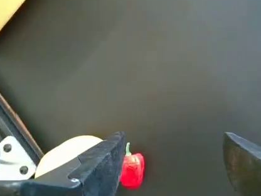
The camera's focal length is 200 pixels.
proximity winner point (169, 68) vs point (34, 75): point (169, 68)
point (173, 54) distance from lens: 21.8 centimetres
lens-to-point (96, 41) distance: 23.7 centimetres
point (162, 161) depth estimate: 21.9 centimetres
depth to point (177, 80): 21.7 centimetres
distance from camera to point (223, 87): 20.7 centimetres
